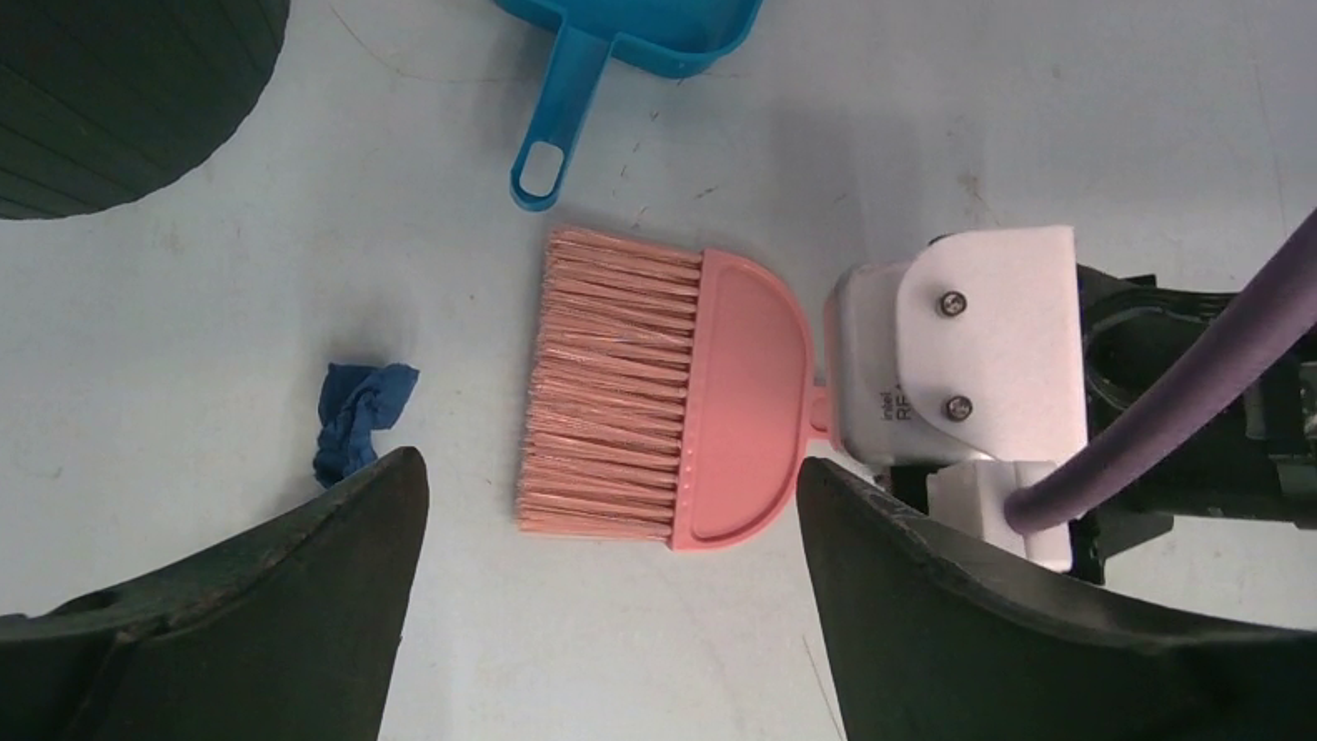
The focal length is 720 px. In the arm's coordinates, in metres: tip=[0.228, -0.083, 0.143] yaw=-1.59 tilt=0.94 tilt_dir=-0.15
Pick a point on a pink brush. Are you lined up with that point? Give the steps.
Pink brush: at (670, 403)
Going straight down, the gripper lands at: (554, 452)
Gap right in the picture ~ 0.046 m
Gap up in the picture ~ 0.019 m
Picture right, in the arm's axes = (cos(yaw), sin(yaw)) = (cos(-1.59), sin(-1.59)) = (-0.019, -1.000)
Picture up, in the arm's axes = (-sin(yaw), cos(yaw)) = (1.000, -0.019)
Move = gap right * picture right + gap up * picture up = 0.046 * (-0.019, -1.000) + 0.019 * (1.000, -0.019) = (0.018, -0.046) m
New position = tip + move = (0.228, -0.083) + (0.018, -0.046) = (0.246, -0.129) m
Length of the move = sqrt(0.018**2 + (-0.046)**2) = 0.049 m
Lined up (within 0.02 m)? 0.049 >= 0.02, so no
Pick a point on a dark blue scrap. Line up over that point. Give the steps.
Dark blue scrap: at (365, 417)
Going straight down, the gripper lands at: (554, 452)
Gap right in the picture ~ -0.068 m
Gap up in the picture ~ 0.014 m
Picture right, in the arm's axes = (cos(yaw), sin(yaw)) = (cos(-1.59), sin(-1.59)) = (-0.019, -1.000)
Picture up, in the arm's axes = (-sin(yaw), cos(yaw)) = (1.000, -0.019)
Move = gap right * picture right + gap up * picture up = -0.068 * (-0.019, -1.000) + 0.014 * (1.000, -0.019) = (0.015, 0.068) m
New position = tip + move = (0.228, -0.083) + (0.015, 0.068) = (0.243, -0.015) m
Length of the move = sqrt(0.015**2 + 0.068**2) = 0.070 m
Lined up already (within 0.02 m)? 0.070 >= 0.02, so no
